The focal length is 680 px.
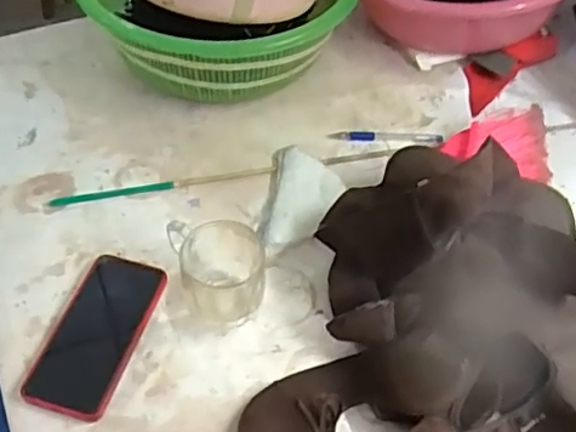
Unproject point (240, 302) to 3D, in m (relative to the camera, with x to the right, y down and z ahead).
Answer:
(-0.043, 0.079, 0.612)

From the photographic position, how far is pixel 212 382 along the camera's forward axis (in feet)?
1.98

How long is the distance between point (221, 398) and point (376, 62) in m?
0.50

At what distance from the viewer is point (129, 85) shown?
2.753 feet

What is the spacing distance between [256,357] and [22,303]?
23.2cm

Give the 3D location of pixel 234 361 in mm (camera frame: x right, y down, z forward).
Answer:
(-49, 132, 616)

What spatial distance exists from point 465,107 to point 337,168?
0.20 m

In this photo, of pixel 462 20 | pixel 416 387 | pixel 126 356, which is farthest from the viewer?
pixel 462 20

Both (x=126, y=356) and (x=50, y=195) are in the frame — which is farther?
(x=50, y=195)

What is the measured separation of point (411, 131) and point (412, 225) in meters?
0.24

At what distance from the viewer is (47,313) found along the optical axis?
64.2 centimetres

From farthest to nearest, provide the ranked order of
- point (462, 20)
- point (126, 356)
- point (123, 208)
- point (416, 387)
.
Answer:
1. point (462, 20)
2. point (123, 208)
3. point (126, 356)
4. point (416, 387)

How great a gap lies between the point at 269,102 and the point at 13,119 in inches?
11.89

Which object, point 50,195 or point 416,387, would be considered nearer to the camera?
point 416,387

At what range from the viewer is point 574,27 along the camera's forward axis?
88.2 cm

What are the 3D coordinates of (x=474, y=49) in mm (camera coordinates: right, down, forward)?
(241, -215, 874)

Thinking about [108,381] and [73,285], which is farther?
[73,285]

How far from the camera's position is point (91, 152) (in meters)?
0.77

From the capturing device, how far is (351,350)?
63.0 cm

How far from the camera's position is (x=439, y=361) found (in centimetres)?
54.4

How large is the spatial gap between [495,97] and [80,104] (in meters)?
0.51

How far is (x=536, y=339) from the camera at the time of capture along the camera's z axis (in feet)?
1.87

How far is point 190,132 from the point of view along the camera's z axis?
791 millimetres
